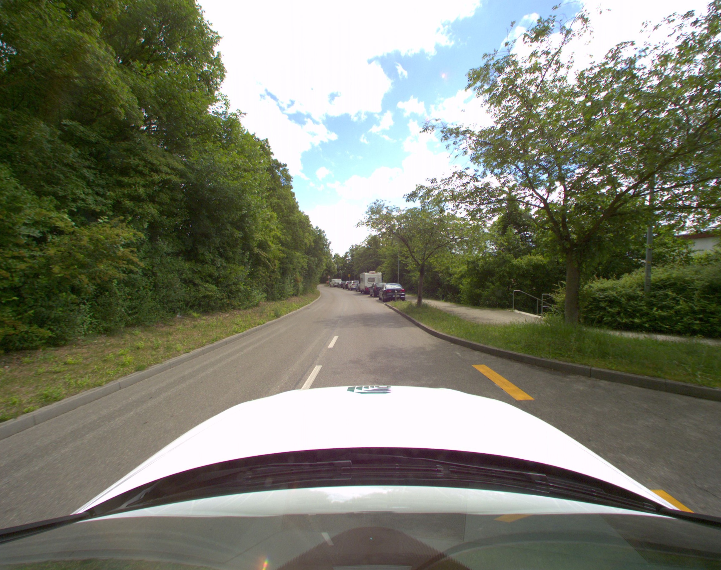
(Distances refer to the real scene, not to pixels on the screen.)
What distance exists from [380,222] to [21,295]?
1050 centimetres

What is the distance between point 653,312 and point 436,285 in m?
18.3

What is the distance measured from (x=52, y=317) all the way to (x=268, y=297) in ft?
40.4

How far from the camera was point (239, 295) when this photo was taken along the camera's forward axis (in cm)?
1217

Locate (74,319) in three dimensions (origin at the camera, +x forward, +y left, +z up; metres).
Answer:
(5.36, 5.78, -0.70)

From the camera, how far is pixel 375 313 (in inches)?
551

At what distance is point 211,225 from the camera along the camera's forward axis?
896 cm

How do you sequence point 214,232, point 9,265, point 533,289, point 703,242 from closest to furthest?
point 9,265, point 214,232, point 533,289, point 703,242

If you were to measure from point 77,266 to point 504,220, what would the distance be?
1791cm

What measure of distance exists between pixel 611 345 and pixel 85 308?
10.6 meters

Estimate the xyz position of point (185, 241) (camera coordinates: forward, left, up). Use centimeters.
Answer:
(899, 600, 137)

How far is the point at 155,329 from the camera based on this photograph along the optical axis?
23.4 ft

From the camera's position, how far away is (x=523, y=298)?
15.1m

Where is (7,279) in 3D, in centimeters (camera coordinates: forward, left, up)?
(436, 578, 7)

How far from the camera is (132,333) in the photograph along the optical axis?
6585mm

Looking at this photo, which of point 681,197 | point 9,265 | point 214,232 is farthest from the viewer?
point 214,232

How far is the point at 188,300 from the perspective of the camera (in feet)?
29.6

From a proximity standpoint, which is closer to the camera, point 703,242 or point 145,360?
point 145,360

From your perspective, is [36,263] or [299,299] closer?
[36,263]

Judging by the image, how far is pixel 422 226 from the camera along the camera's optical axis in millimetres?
11032

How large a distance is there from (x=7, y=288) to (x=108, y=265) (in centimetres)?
145

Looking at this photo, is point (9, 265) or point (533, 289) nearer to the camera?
point (9, 265)

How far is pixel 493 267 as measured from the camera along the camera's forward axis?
15.4m
